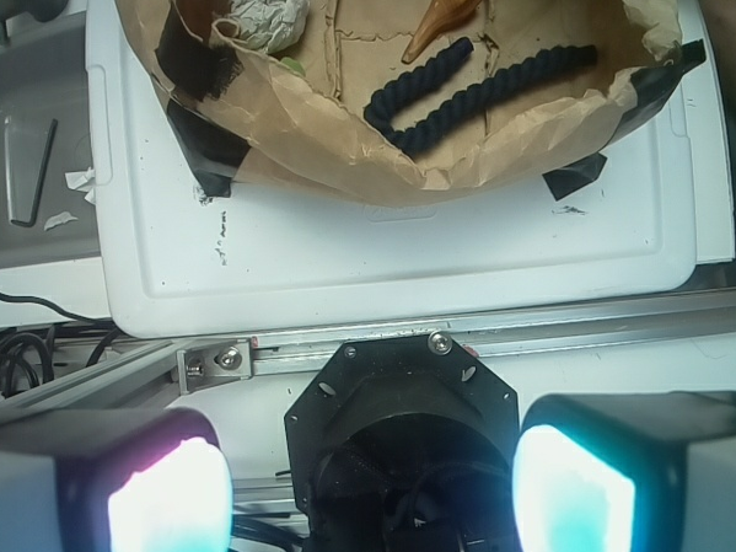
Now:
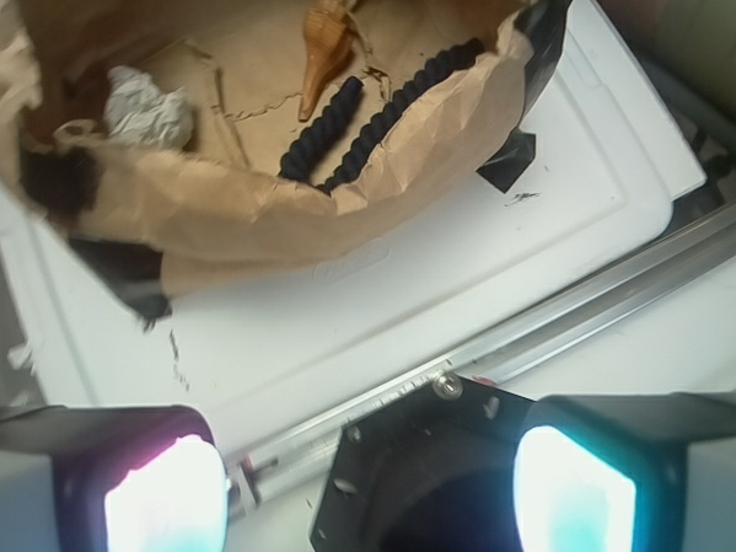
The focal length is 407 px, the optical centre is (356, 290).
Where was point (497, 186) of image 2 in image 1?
[552, 191]
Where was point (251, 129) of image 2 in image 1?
[355, 52]
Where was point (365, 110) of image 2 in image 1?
[465, 73]
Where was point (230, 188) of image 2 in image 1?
[343, 131]
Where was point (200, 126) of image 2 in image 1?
[309, 31]
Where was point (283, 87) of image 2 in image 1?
[398, 22]
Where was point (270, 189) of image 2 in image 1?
[377, 147]
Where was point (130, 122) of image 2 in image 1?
[251, 9]
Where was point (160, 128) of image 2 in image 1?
[275, 25]
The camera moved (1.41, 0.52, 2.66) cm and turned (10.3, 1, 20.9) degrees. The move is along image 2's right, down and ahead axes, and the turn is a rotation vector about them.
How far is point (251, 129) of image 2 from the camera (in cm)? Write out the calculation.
In image 1: (355, 52)
Lens distortion: small
With the camera's turn undone = (355, 52) rotated by (-10.3, -1, -20.9) degrees = (283, 156)
Disparity in x = 283 - 251 = 32 px
Pixels from centre = 283 - 356 = -73 px
Depth = (focal length × move right - pixels from centre × move ahead) / disparity = (407 × 1.41 - (-73) × 2.66) / 32 = (573.87 - (-194.18)) / 32 = 768.05 / 32 = 24.0 cm
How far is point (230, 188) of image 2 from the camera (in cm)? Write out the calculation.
In image 1: (343, 131)
Lens distortion: small
With the camera's turn undone = (343, 131) rotated by (-10.3, -1, -20.9) degrees = (296, 224)
Disparity in x = 296 - 230 = 66 px
Pixels from centre = 296 - 356 = -60 px
Depth = (focal length × move right - pixels from centre × move ahead) / disparity = (407 × 1.41 - (-60) × 2.66) / 66 = (573.87 - (-159.6)) / 66 = 733.47 / 66 = 11.1 cm
